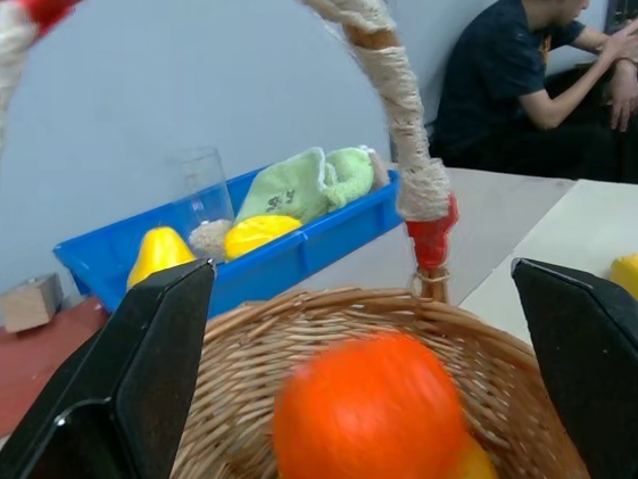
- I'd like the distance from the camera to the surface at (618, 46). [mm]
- 1269 mm
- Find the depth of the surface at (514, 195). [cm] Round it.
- 61 cm
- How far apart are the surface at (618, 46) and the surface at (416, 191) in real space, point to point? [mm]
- 1457 mm
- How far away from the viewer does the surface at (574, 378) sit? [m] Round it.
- 0.08 m
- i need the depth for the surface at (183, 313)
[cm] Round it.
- 8 cm
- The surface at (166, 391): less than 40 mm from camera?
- no
